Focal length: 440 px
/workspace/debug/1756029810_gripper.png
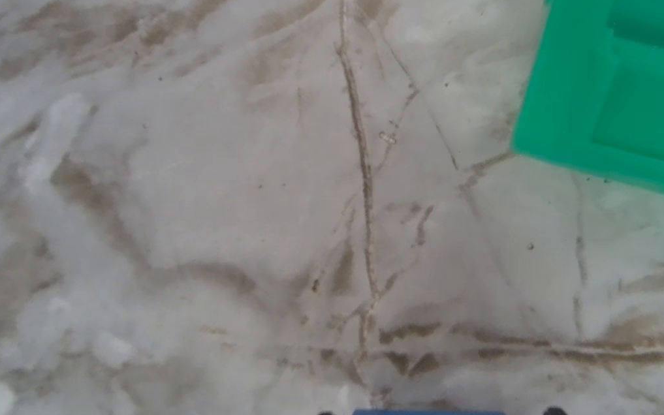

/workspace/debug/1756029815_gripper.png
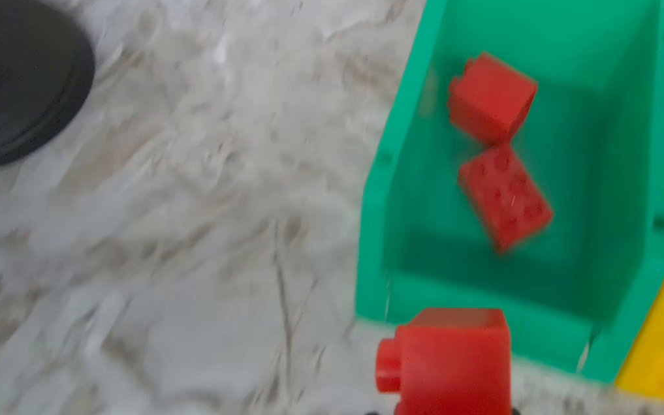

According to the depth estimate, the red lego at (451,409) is 73 millimeters from the camera.
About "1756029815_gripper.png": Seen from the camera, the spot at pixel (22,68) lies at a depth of 310 millimeters.
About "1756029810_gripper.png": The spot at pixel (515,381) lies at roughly 109 millimeters from the camera.
